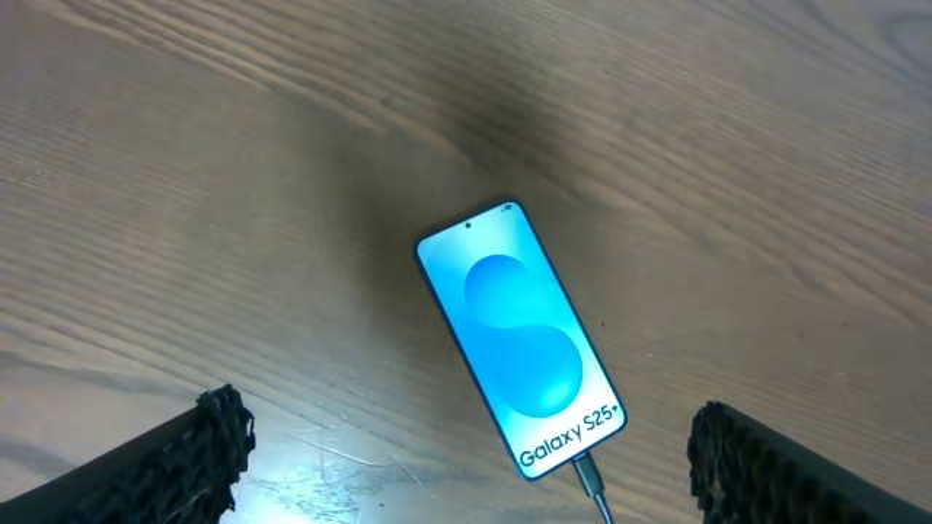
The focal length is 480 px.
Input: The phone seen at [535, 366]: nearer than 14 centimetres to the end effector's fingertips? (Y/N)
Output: N.
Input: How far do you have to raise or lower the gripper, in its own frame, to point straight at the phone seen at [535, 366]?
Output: Down 10.8 centimetres.
